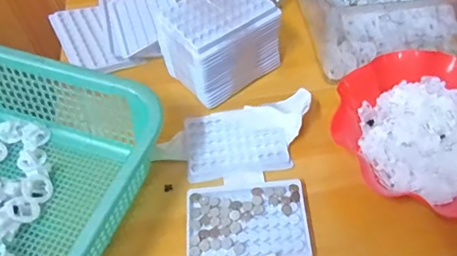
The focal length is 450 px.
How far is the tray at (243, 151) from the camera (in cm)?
55.8
